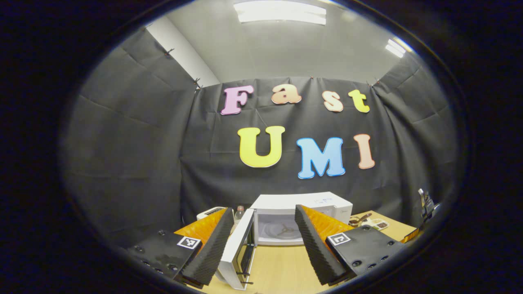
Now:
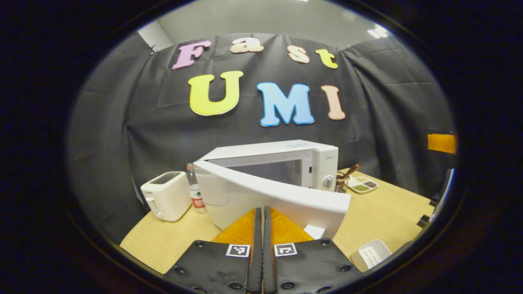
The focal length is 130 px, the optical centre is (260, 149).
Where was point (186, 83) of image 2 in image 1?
[236, 133]
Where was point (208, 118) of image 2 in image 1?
[255, 168]
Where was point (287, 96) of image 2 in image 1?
[322, 151]
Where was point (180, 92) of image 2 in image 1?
[231, 141]
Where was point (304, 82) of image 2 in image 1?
[338, 134]
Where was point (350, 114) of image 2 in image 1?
[379, 161]
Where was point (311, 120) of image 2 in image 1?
[342, 172]
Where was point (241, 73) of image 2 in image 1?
[283, 129]
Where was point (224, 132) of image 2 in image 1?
[268, 181]
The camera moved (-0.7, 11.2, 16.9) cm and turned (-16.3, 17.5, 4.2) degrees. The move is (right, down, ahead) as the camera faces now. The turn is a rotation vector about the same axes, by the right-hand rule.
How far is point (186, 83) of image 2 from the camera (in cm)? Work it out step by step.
In image 1: (236, 133)
Lens distortion: too large to triangulate
Depth ≈ 63.3 cm
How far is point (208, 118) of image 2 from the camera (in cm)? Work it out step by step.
In image 1: (255, 168)
Lens distortion: too large to triangulate
Depth ≈ 67.9 cm
